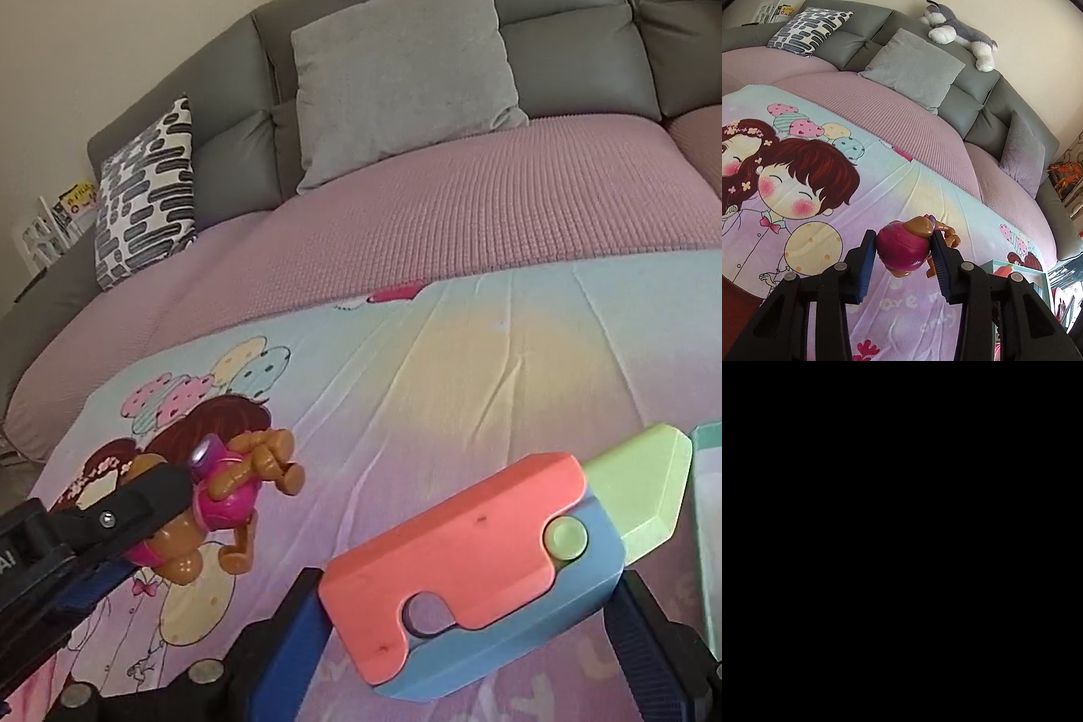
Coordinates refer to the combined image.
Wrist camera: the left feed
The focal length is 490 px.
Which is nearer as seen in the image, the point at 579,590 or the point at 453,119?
the point at 579,590

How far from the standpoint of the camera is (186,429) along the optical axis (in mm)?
367

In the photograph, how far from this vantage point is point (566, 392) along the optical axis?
22.7 centimetres

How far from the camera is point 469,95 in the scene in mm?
676

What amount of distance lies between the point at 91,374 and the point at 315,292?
53.7 cm

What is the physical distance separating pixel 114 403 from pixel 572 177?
21.43 inches

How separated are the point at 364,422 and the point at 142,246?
97.7 centimetres

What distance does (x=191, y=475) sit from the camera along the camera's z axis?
0.538 ft

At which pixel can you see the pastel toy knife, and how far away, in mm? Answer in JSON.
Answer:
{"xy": [479, 562], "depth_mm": 97}

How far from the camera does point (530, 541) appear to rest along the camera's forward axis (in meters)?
0.097

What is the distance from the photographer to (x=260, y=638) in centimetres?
8.4

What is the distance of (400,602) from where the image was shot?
9.6 centimetres

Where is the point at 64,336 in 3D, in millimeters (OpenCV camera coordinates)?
(-782, -100, 1097)

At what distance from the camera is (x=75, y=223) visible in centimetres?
161.8

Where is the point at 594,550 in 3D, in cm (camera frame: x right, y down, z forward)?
(5.2, 4.2, 9.3)

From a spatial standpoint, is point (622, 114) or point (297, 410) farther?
point (622, 114)

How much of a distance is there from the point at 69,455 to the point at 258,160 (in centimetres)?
80.4

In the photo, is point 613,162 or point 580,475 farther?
point 613,162
